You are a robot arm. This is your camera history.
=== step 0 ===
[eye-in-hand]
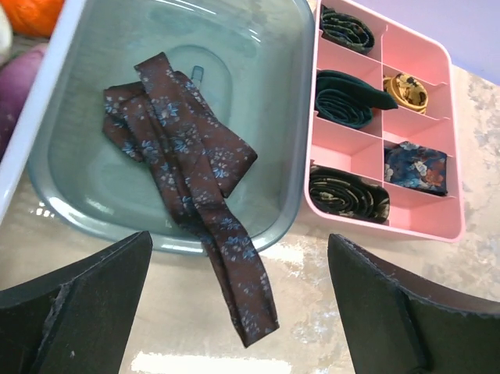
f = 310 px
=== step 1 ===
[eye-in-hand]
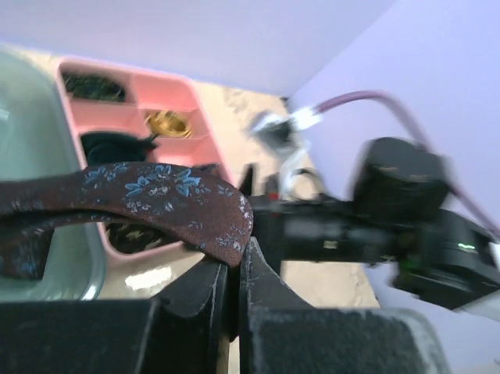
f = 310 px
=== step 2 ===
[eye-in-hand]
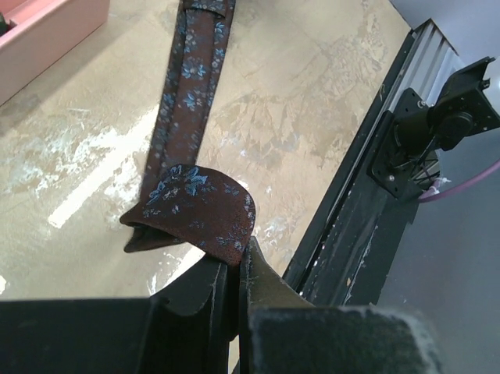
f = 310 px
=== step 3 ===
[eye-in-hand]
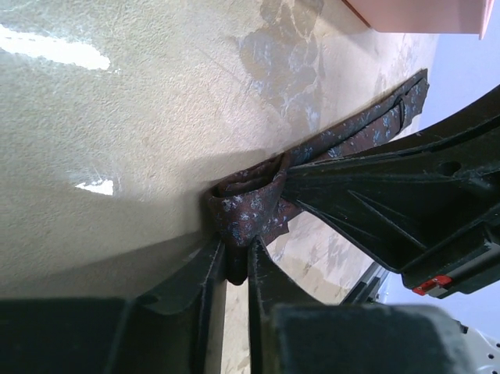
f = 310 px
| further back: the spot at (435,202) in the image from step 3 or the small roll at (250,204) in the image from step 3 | the spot at (435,202) in the image from step 3 |
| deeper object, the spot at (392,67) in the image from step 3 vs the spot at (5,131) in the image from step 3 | the spot at (392,67) in the image from step 3 |
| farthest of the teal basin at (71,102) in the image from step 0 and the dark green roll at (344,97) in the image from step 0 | the dark green roll |
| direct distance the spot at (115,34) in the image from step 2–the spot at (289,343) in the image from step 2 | 14.6 inches |
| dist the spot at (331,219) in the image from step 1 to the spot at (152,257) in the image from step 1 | 12.3 inches |
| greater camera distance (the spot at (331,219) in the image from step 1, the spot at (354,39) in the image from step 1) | the spot at (354,39) in the image from step 1 |
